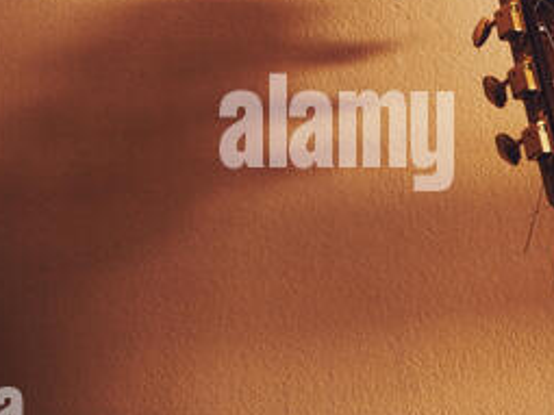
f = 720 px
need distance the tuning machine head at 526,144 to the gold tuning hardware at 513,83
4 cm.
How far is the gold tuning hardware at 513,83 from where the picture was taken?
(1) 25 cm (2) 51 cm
2
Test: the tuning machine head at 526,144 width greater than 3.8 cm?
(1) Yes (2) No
2
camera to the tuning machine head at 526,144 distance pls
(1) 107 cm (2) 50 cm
2
